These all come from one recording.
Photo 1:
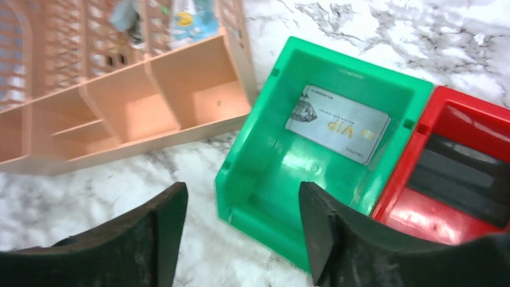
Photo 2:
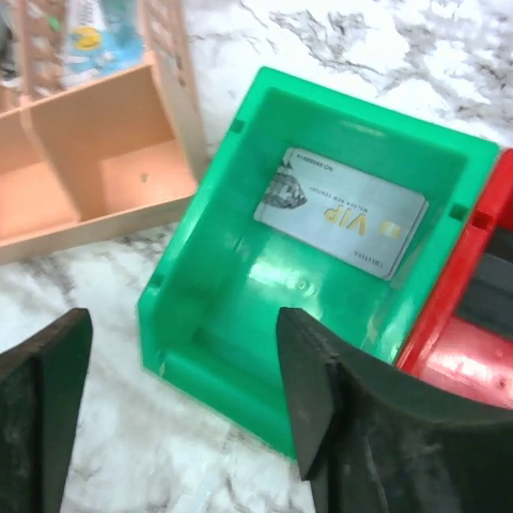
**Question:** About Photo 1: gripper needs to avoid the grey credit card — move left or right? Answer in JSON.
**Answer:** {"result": "left"}

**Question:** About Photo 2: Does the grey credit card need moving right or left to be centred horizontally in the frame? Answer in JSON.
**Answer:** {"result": "left"}

